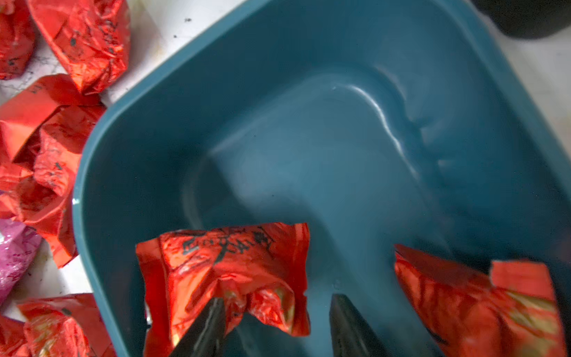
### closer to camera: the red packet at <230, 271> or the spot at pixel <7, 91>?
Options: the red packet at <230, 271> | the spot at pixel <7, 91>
the red packet at <230, 271>

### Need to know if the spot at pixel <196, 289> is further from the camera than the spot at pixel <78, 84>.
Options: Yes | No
No

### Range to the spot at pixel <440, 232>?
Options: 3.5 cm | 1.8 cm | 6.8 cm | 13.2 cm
13.2 cm

